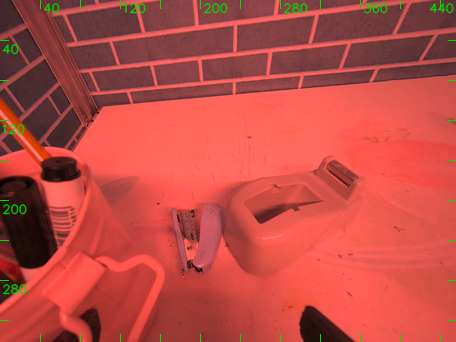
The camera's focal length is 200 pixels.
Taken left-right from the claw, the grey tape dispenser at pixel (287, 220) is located 63 millimetres right.
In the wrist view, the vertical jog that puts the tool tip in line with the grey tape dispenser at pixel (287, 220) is 7 millimetres up.
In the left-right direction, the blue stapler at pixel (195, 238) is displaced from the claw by 4 millimetres left.
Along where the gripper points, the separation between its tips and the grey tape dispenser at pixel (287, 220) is 60 millimetres.
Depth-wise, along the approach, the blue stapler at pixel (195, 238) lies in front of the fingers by 77 millimetres.
